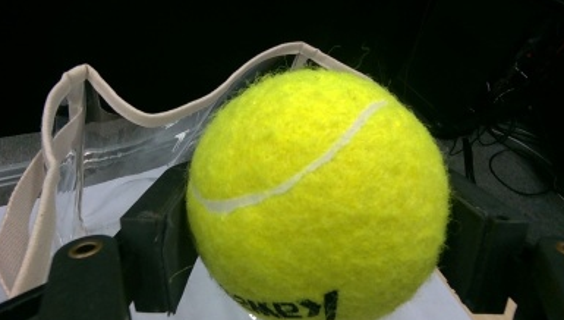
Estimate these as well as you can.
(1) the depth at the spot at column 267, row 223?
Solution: ~6.2 cm.
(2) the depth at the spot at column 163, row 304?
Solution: ~7.1 cm.
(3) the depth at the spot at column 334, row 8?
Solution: ~110.9 cm.
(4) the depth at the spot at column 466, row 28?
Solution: ~123.3 cm.
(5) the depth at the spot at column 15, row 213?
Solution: ~17.0 cm.
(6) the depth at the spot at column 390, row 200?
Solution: ~6.0 cm.
